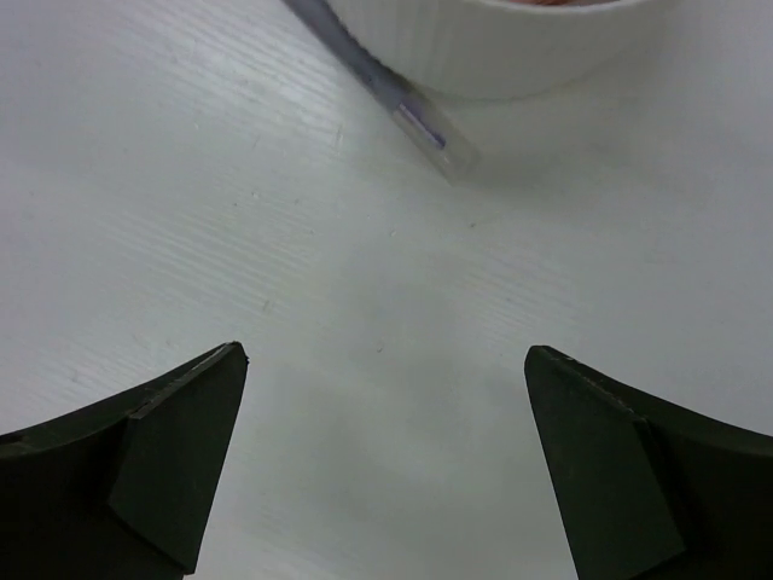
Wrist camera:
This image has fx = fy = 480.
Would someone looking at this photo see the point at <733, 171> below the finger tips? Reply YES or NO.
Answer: NO
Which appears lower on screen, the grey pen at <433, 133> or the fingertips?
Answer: the fingertips
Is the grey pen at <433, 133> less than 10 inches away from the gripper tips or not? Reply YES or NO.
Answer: YES
